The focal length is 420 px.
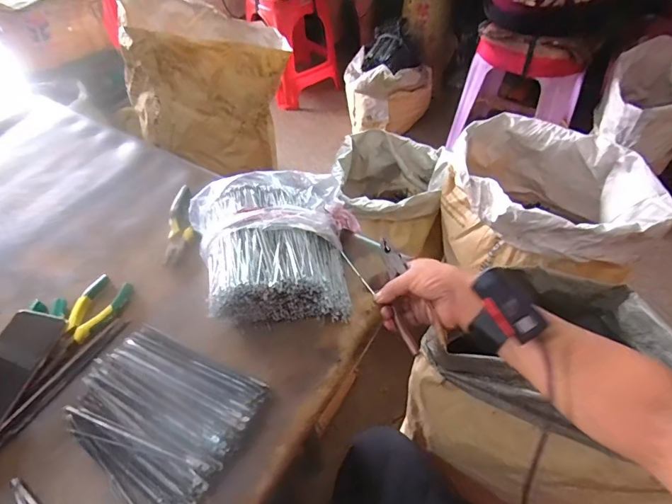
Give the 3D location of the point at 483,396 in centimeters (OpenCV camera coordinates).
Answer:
(19.6, 19.3, 56.1)

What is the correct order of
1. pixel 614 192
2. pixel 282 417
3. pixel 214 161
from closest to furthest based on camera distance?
pixel 282 417 < pixel 614 192 < pixel 214 161

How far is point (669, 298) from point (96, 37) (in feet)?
6.49

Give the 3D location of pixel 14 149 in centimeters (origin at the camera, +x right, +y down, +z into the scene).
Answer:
(-61.1, -19.6, 80.2)

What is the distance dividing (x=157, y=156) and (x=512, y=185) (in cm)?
81.1

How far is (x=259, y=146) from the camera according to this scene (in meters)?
1.18

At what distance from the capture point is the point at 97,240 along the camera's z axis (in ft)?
2.14

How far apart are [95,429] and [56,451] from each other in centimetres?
4.4

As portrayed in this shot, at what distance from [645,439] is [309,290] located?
33.3 cm

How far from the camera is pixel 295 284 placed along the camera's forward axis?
48.4 centimetres

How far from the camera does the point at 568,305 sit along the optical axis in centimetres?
67.6

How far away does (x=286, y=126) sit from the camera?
1.87 m

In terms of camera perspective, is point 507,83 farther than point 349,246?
Yes

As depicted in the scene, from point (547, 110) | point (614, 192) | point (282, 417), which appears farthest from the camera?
point (547, 110)

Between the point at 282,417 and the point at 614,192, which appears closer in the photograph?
the point at 282,417

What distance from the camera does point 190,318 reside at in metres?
0.55

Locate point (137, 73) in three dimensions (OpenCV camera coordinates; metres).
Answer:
(-0.506, -0.455, 1.074)

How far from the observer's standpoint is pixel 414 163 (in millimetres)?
1129

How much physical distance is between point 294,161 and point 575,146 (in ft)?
3.64

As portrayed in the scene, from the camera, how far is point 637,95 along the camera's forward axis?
64.93 inches

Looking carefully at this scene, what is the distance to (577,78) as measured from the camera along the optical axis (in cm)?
145.2

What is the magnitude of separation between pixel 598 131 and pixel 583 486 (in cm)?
127.7

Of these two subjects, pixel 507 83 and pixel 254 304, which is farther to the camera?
pixel 507 83
